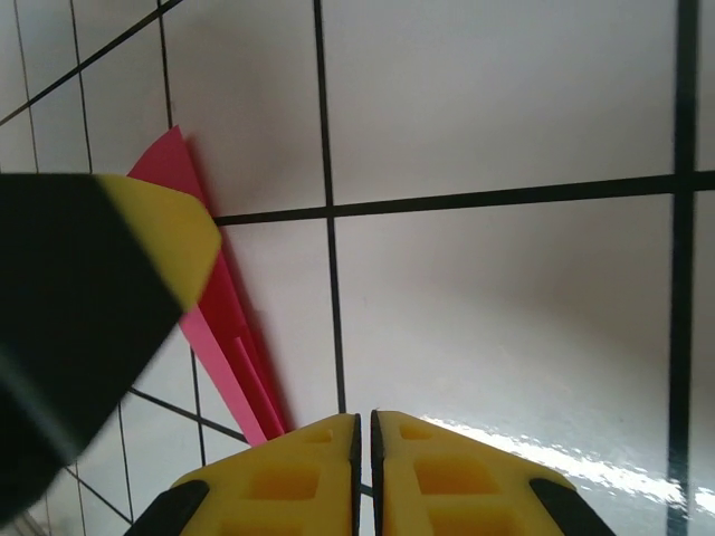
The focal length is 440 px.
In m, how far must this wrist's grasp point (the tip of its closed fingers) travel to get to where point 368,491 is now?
0.079

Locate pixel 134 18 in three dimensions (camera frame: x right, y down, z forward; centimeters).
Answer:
(-11.2, -12.8, 22.0)

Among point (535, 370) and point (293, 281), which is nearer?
point (535, 370)

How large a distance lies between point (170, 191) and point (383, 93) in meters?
0.069

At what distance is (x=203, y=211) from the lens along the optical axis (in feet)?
0.427

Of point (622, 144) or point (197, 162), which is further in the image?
point (197, 162)

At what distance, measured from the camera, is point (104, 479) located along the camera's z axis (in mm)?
325

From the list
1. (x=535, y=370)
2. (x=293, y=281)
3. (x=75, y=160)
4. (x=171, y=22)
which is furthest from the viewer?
(x=75, y=160)

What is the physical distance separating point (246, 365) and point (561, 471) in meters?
0.123

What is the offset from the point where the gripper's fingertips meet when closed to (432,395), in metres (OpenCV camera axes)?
(0.021, 0.004, 0.043)

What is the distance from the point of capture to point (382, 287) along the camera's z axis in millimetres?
143

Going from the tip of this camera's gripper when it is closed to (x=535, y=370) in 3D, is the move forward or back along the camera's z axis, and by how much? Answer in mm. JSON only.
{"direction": "forward", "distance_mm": 22}

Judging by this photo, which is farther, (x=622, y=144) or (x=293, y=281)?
(x=293, y=281)

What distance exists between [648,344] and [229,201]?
0.157 metres

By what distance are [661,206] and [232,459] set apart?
0.325 ft

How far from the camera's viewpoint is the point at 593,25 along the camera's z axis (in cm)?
9.8

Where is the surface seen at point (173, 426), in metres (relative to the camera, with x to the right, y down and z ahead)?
(-0.103, 0.086, 0.246)

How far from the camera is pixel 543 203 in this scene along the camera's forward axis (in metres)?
0.109

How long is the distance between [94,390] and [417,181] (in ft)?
0.317

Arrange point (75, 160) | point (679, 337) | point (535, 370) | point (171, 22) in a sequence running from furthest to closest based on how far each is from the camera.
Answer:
point (75, 160) → point (171, 22) → point (535, 370) → point (679, 337)

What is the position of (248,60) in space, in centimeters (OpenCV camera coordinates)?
(-4.2, -8.2, 17.0)

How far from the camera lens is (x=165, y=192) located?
11.3 cm

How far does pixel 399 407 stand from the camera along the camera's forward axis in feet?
0.476

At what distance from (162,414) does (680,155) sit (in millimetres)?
264

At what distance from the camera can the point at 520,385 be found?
0.119m

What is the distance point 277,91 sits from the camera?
16.2 cm

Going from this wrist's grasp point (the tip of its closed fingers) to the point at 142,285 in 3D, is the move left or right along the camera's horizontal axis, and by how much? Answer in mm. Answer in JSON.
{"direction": "left", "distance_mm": 49}
